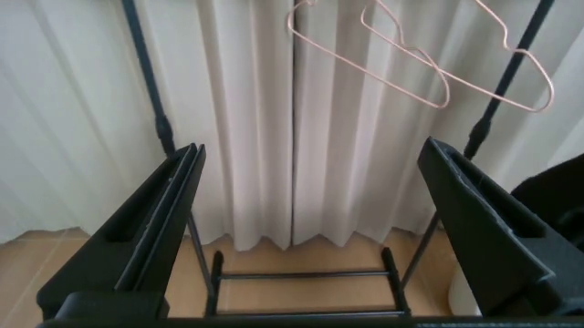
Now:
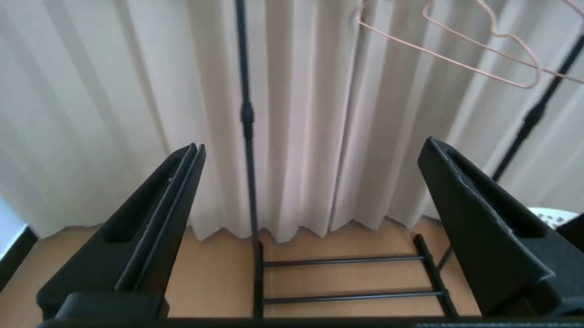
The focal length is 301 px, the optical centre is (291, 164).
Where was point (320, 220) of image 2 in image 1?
[280, 231]
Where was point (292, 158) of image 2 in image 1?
[244, 168]
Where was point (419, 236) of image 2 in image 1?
[387, 250]
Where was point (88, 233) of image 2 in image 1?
[50, 239]
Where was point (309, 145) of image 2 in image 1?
[263, 155]
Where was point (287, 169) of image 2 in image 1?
[240, 180]
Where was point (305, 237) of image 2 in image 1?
[267, 249]
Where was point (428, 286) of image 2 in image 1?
[391, 304]
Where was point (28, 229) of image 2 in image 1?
out of view
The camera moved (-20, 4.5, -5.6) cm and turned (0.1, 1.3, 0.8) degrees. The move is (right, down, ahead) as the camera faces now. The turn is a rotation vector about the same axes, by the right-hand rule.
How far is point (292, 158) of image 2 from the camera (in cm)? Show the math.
In image 1: (244, 168)
Lens distortion: small
With the camera's turn undone = (244, 168) rotated by (-0.1, -1.3, -0.8) degrees = (237, 169)
Shift in x = 237 - 292 = -55 px
Pixels from centre = 237 - 291 = -54 px
Depth = (focal length * move right - pixels from centre * move ahead) / shift = (301 * (-20) - (-54) * (-5.6)) / (-55) = (-6020 - 302.4) / (-55) = -6322.4 / (-55) = 115.0 cm
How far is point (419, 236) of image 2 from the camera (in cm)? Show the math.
In image 1: (387, 250)
Lens distortion: small
With the camera's turn undone = (387, 250) rotated by (-0.1, -1.3, -0.8) degrees = (381, 249)
Shift in x = 381 - 419 = -38 px
Pixels from centre = 381 - 291 = 90 px
Depth = (focal length * move right - pixels from centre * move ahead) / shift = (301 * (-20) - 90 * (-5.6)) / (-38) = (-6020 - (-504)) / (-38) = -5516 / (-38) = 145.2 cm
